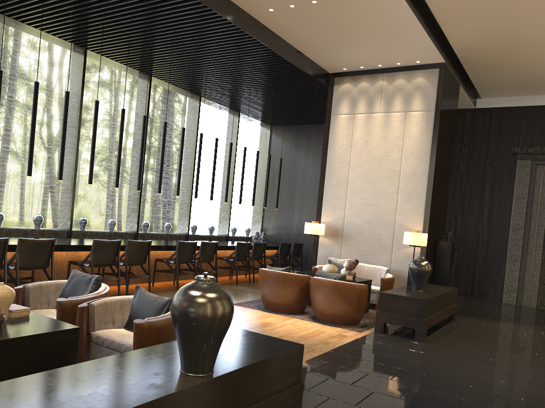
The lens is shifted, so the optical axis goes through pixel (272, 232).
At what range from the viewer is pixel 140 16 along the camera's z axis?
6536mm

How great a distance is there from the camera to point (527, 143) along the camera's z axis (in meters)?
9.83

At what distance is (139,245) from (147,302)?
3492mm

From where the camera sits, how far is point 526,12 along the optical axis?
20.7ft

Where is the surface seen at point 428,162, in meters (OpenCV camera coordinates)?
(2.63, -1.16, 7.93)

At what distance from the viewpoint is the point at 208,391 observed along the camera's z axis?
2.24 m

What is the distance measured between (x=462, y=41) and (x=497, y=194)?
392 centimetres

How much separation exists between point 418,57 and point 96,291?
6392 mm

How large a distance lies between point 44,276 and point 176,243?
107 inches

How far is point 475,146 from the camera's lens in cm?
1036

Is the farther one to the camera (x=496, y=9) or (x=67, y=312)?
(x=496, y=9)

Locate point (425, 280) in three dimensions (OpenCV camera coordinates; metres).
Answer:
(2.08, 0.66, 6.41)

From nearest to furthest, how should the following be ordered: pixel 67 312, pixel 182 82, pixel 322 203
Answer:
pixel 67 312 → pixel 322 203 → pixel 182 82

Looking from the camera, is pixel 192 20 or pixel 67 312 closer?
pixel 67 312

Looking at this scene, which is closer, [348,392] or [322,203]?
[348,392]

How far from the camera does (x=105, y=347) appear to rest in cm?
342

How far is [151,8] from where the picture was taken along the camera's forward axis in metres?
6.27

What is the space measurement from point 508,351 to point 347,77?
5529 mm

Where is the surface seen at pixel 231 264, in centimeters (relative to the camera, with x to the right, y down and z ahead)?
(-80, 63, 908)

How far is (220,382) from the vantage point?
231 centimetres

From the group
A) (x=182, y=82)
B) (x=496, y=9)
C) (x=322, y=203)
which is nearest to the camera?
(x=496, y=9)

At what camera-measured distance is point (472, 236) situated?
10.3 meters

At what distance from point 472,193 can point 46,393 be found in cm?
1011
